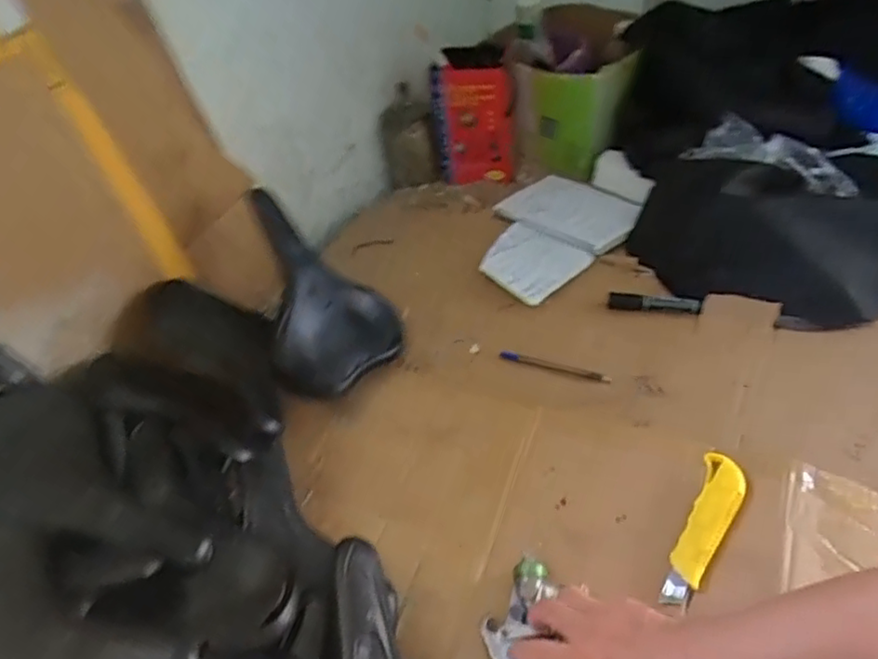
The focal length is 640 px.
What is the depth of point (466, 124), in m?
1.004
